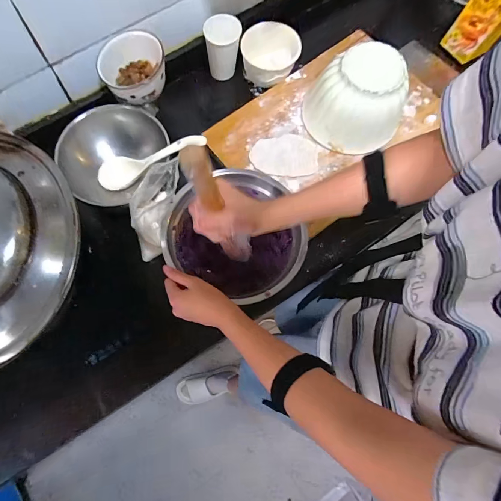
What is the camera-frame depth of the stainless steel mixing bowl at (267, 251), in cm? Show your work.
Edges: (162, 236), (308, 236)
True size parallel to the image plane ≈ 25.3 cm
Size in pixels = 308 - 162 = 146 px
Focal length ≈ 290 px
Depth = focal length · true size / size in pixels = 290 · 25.3 / 146 = 50.3 cm
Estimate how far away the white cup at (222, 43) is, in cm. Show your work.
Edges: (222, 13), (222, 81)
True size parallel to the image plane ≈ 13.9 cm
Size in pixels = 81 - 13 = 68 px
Depth = focal length · true size / size in pixels = 290 · 13.9 / 68 = 59.3 cm
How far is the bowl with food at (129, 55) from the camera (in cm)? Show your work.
Edges: (132, 30), (132, 105)
True size parallel to the image plane ≈ 13.4 cm
Size in pixels = 105 - 30 = 75 px
Depth = focal length · true size / size in pixels = 290 · 13.4 / 75 = 51.8 cm
